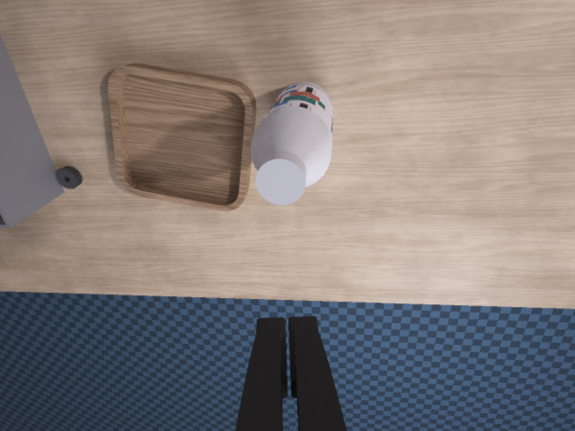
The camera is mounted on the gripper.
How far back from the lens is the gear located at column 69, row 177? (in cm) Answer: The camera is 42.8 cm from the gear located at column 69, row 177.
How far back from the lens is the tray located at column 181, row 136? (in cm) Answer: The camera is 39.5 cm from the tray located at column 181, row 136.
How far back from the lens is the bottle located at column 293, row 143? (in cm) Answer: The camera is 23.3 cm from the bottle located at column 293, row 143.
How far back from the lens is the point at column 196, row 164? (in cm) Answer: The camera is 40.9 cm from the point at column 196, row 164.
